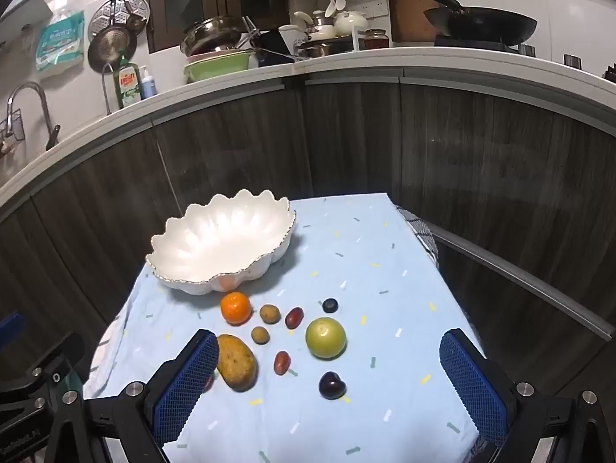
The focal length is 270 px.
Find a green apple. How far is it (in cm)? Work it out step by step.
Position in the image: (325, 337)
Opposite edges: (305, 338), (345, 338)
Span in pixels = 345 − 305 = 40 px
Real span ≈ 4.6 cm
Depth = focal length × real span ÷ span in pixels = 270 × 4.6 ÷ 40 = 31.1 cm
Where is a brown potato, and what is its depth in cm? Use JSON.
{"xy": [235, 363], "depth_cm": 27.7}
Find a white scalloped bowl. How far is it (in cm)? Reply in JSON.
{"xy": [226, 242], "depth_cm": 52.4}
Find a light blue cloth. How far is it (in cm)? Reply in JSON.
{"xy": [279, 446], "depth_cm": 21.9}
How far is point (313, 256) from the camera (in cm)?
46.7
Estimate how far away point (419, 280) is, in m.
0.384
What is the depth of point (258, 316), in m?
0.371
